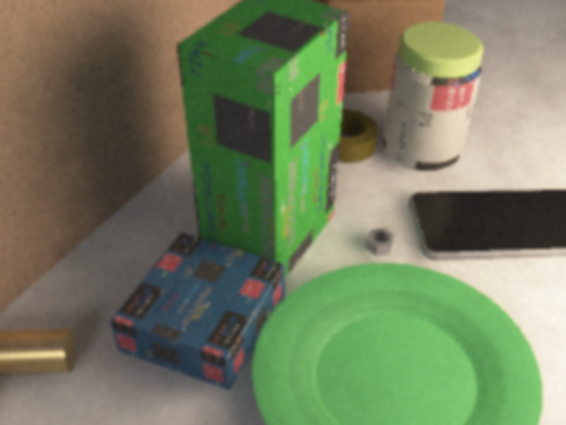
Depth of the spot at <348, 337> from the viewer? Report lengths in centimetres. Spell it out. -> Forty-four centimetres
Compared with the spot at <199, 264>, is the spot at <555, 182> closer to the camera? Answer yes or no. -> No
Report the depth value at the jar at <431, 95>. Report lengths in centimetres. Spell it out. -> Fifty-two centimetres
